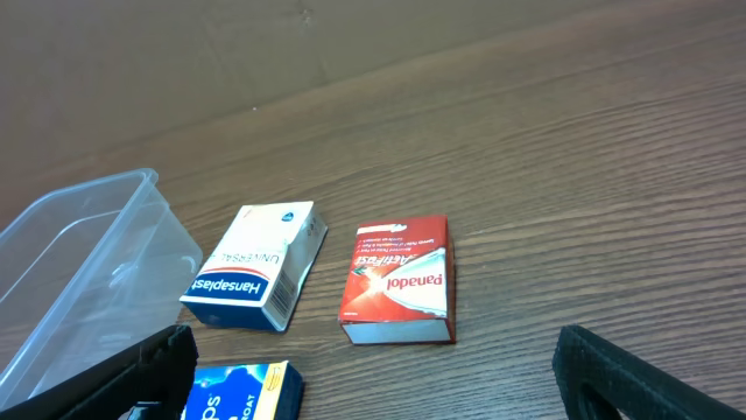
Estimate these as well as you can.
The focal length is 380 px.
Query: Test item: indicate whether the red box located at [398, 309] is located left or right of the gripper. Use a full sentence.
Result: With the gripper as reference, the red box located at [398, 309] sits to the right.
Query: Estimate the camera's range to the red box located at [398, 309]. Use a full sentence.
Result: The photo places the red box located at [398, 309] at a depth of 9.3 inches.
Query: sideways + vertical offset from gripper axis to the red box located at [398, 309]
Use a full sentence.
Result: The sideways and vertical offset from the gripper's axis to the red box located at [398, 309] is 0.7 inches right and 3.3 inches down.
